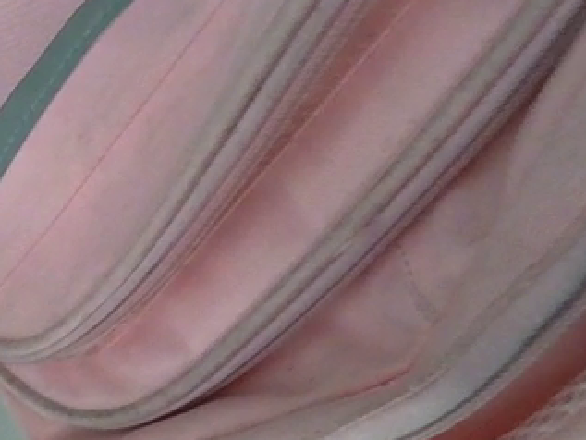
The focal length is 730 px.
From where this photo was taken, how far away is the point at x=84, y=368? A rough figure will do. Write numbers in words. seven inches
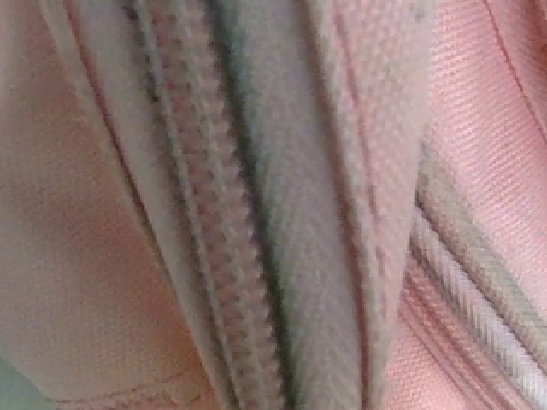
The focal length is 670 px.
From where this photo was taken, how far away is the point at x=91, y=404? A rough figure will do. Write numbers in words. three inches
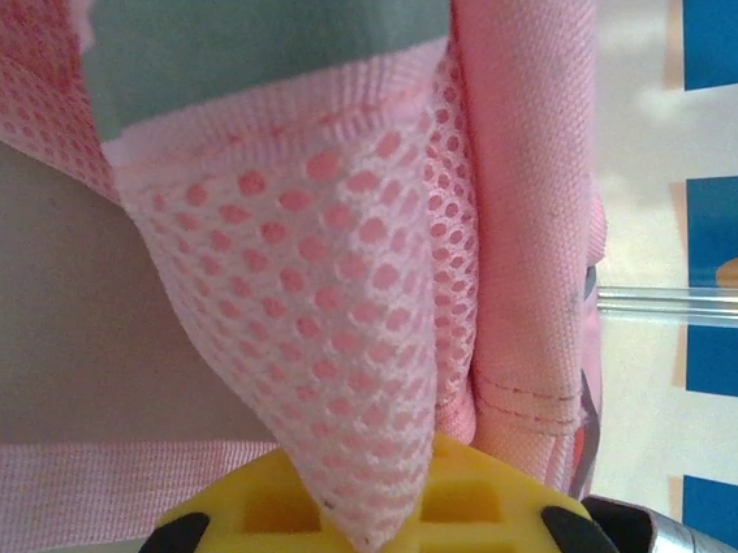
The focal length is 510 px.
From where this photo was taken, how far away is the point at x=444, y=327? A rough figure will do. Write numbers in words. three inches
